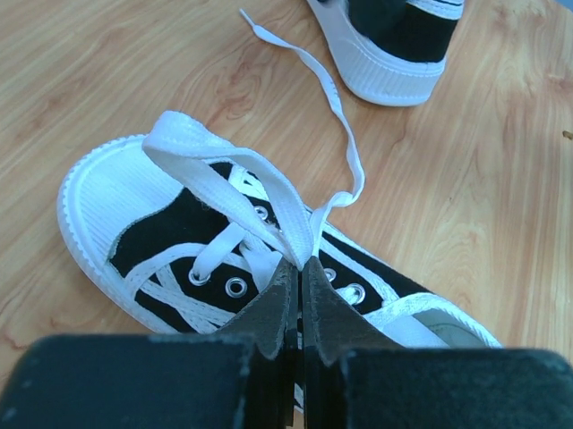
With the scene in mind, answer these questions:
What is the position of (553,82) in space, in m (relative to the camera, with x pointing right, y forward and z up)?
(0.278, 0.388, 0.138)

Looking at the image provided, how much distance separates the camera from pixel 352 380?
0.108ft

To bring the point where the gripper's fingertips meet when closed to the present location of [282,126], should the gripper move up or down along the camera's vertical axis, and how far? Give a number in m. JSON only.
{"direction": "up", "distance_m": 0.079}

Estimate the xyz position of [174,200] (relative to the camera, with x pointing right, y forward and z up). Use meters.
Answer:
(-0.052, 0.182, 0.006)

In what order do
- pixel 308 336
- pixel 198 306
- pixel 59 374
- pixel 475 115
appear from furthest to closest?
pixel 475 115 → pixel 198 306 → pixel 308 336 → pixel 59 374

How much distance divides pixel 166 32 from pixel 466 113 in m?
0.249

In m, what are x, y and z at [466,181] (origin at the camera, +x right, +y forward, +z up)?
(0.140, 0.293, 0.025)

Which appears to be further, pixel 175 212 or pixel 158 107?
pixel 158 107

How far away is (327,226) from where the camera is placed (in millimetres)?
188

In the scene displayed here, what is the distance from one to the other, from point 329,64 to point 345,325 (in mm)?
265

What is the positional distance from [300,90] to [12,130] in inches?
7.08

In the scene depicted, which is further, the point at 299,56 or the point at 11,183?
the point at 299,56

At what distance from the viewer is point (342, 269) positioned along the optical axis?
0.542ft

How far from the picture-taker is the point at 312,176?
0.256 meters

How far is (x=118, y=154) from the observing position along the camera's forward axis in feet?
0.599

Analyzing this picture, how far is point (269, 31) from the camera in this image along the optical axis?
302 millimetres

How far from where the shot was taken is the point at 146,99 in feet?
0.811

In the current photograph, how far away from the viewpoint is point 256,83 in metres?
0.277

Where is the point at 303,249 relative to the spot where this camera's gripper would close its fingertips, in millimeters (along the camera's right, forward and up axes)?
(0, -20, 7)

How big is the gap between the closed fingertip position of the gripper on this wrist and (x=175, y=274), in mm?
51

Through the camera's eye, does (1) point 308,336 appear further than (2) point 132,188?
No

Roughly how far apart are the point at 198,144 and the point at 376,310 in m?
0.092

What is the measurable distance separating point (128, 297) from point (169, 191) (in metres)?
0.050

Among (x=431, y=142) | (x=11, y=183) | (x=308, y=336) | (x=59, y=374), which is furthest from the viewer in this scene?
(x=431, y=142)

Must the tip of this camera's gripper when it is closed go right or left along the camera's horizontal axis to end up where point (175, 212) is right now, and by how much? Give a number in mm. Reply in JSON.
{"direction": "left", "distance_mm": 56}

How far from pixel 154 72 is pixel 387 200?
177 mm

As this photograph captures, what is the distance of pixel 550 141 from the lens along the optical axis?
34.4cm
